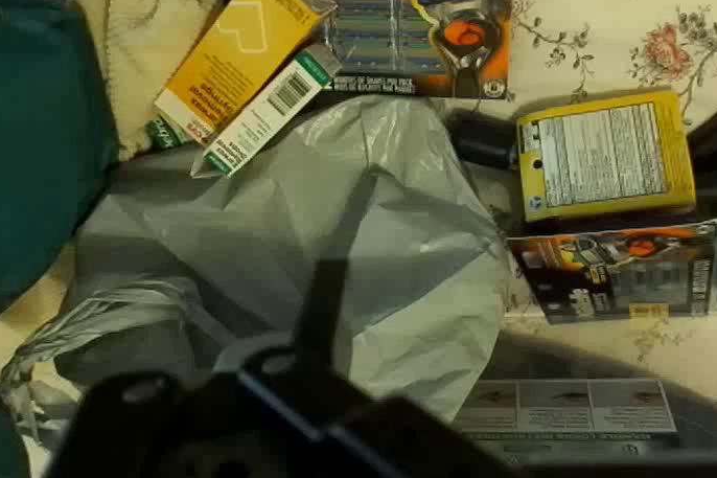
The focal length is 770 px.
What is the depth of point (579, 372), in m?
0.652
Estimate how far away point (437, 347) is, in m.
0.457
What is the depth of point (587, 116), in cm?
53.2
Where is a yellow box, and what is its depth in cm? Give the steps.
Position in the image: (279, 5)
Edge pixels: (211, 24), (268, 77)
Span in pixels = √((268 − 211)² + (77 − 24)²) = 78 px
Physical span ≈ 4.9 cm
Distance = focal length × physical span / span in pixels = 770 × 4.9 / 78 = 48.4 cm
